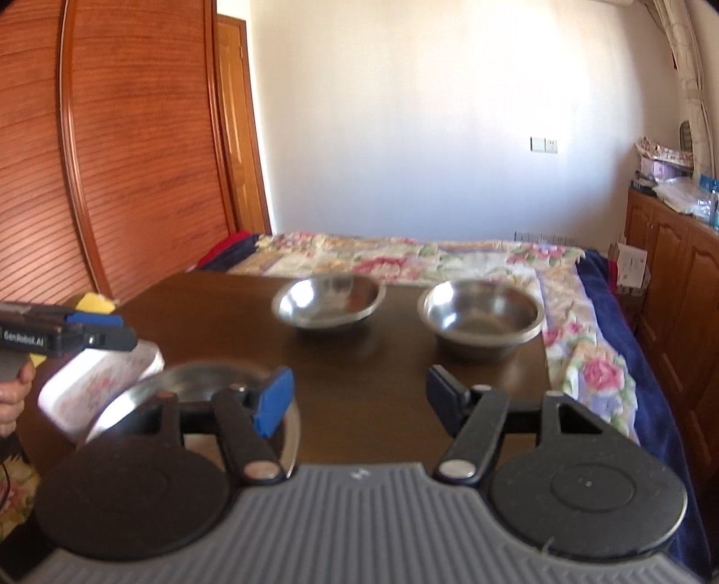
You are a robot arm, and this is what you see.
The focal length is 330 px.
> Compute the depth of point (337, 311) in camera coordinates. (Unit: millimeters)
about 409 mm
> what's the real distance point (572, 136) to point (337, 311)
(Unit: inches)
about 77.4 in
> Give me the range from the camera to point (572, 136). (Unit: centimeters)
about 153.0 cm
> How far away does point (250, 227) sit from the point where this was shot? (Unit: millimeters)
about 2306 mm
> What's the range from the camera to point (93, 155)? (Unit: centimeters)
about 73.0 cm
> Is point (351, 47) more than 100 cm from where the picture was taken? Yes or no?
yes
